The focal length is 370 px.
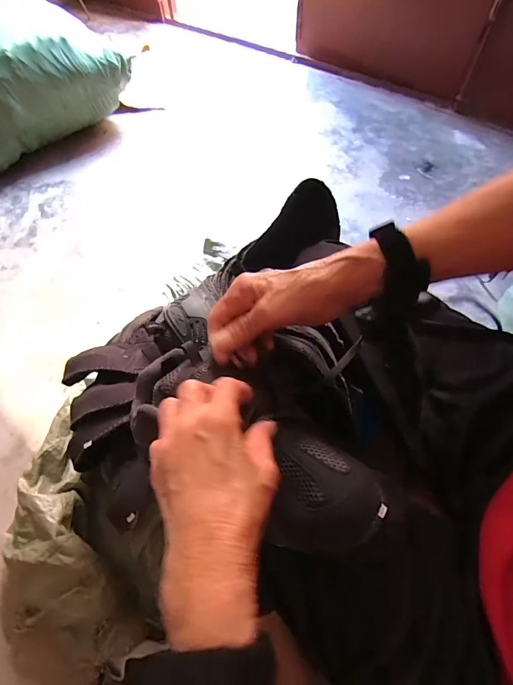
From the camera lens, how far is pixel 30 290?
3.213 feet

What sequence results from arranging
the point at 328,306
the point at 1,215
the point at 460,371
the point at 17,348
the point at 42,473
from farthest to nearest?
the point at 1,215, the point at 17,348, the point at 42,473, the point at 460,371, the point at 328,306

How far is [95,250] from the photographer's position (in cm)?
106.8

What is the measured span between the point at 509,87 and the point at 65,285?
1.633 metres

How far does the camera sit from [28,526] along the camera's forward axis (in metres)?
0.580

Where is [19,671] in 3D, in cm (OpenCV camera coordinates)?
(-39.1, 53.6, 59.7)

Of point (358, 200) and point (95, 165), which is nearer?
point (358, 200)

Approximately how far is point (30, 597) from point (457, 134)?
65.67 inches

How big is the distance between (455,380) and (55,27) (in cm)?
155.0

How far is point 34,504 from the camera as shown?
0.578 metres

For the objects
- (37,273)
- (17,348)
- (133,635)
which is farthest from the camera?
(37,273)

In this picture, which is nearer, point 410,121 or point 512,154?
point 512,154

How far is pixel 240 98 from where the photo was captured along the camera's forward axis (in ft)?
4.983

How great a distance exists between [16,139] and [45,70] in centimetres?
23.8

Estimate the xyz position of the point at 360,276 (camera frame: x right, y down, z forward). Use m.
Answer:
(0.082, -0.054, 0.306)

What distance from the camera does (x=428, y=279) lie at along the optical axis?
319mm

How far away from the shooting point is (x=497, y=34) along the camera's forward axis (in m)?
1.167

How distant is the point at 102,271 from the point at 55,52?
697mm

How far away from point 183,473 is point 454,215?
27.8cm

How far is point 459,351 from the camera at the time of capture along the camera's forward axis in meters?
0.390

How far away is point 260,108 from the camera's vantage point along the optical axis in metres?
1.513

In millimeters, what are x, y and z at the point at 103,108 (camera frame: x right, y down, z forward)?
(-557, -842, 1271)
